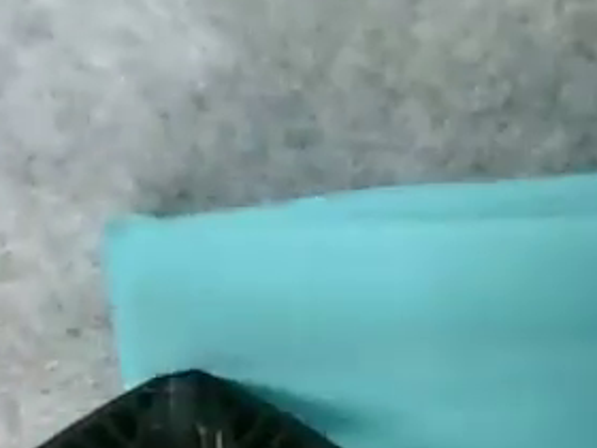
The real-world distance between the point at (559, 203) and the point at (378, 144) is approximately 2.2 cm.
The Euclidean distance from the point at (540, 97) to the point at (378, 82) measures 1.8 cm.
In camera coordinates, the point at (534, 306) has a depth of 11.7 cm.
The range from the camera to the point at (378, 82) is 11.0 cm.
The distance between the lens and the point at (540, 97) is 11.2 cm.
